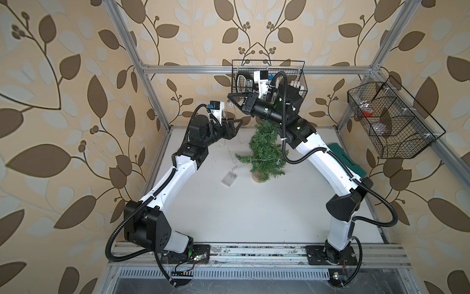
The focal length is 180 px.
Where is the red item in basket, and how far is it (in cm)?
(368, 114), 83.6 cm
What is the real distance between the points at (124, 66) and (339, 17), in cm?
100.4
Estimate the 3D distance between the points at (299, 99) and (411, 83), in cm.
61.6
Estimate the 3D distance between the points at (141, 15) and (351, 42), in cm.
95.2
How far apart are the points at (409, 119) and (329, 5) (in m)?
0.559
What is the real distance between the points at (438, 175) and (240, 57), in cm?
94.1
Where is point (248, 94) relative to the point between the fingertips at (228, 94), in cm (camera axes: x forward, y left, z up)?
-3.3, -6.6, -0.7
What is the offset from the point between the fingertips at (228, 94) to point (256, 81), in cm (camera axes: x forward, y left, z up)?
-3.3, -9.2, 3.2
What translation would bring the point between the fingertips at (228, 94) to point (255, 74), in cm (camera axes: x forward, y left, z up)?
-3.3, -9.0, 5.4
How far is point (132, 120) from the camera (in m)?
0.916
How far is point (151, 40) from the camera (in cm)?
85.1
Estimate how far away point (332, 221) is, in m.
0.586
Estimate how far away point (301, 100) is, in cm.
48.3
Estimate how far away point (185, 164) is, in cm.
53.6
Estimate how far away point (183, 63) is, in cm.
93.1
